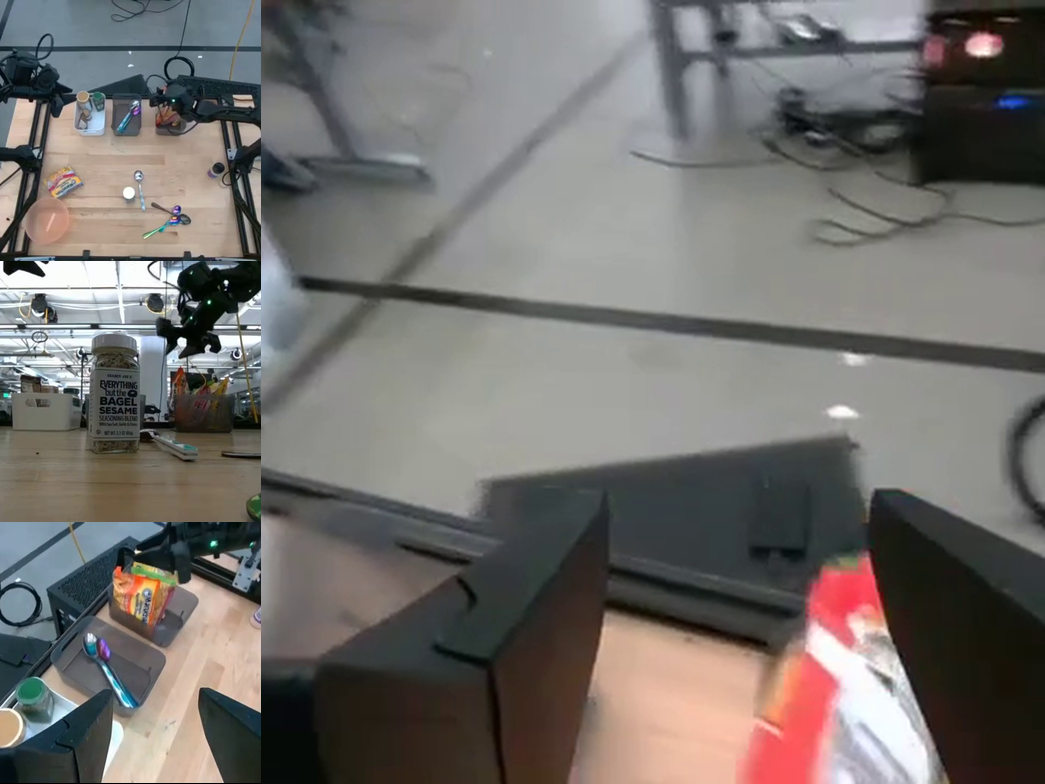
Operator: Robot: what's my move to the red packet at (841, 687) in my own frame, on all axes, in meters? Tell me briefly.
Robot: Approximately 0.027 m right, 0.058 m down and 0.026 m forward.
